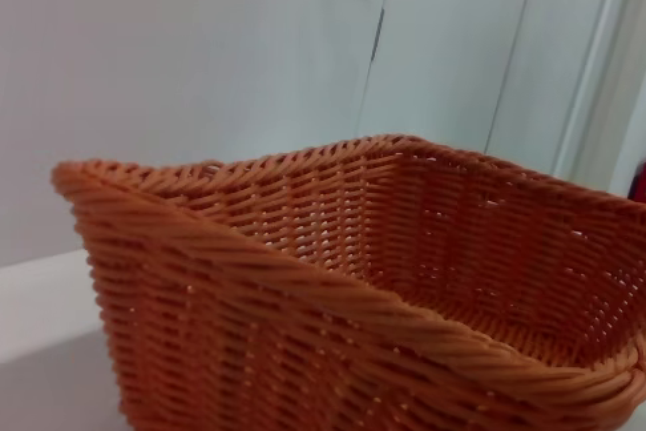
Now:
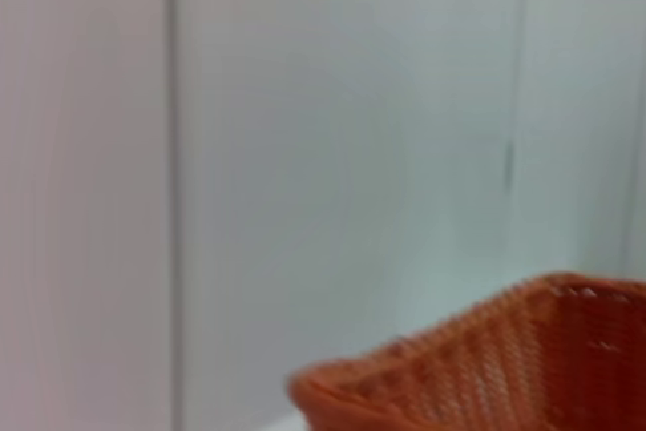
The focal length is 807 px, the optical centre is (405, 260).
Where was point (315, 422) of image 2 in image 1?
[80, 212]
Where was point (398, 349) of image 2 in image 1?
[209, 172]
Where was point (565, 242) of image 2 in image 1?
[426, 129]
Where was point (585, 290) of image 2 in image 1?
[428, 157]
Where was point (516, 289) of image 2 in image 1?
[355, 142]
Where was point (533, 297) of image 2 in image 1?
[372, 153]
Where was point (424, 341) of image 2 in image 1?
[241, 170]
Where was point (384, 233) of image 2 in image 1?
[225, 69]
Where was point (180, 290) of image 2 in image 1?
out of view
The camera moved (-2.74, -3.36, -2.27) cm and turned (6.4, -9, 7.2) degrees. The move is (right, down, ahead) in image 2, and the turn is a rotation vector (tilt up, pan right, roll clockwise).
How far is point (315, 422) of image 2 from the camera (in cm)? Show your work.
Match in image 1: (80, 212)
Lens distortion: small
With the camera's turn undone = (80, 212) rotated by (-6.4, 9, -7.2) degrees = (221, 334)
Shift in x = 221 - 315 = -94 px
Pixels from centre = 221 - 405 = -184 px
Depth = (focal length * move right - pixels from centre * move ahead) / shift = (807 * (-2.74) - (-184) * (-2.27)) / (-94) = (-2211.18 - 417.68) / (-94) = -2628.86 / (-94) = 28.0 cm
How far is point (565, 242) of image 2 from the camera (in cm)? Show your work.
Match in image 1: (426, 129)
Lens distortion: small
With the camera's turn undone = (426, 129) rotated by (-6.4, 9, -7.2) degrees = (542, 209)
Shift in y = 209 - 242 = -33 px
Pixels from centre = 209 - 260 = -51 px
Depth = (focal length * move down - pixels from centre * move ahead) / shift = (807 * (-3.36) - (-51) * (-2.27)) / (-33) = (-2711.52 - 115.77) / (-33) = -2827.29 / (-33) = 85.7 cm
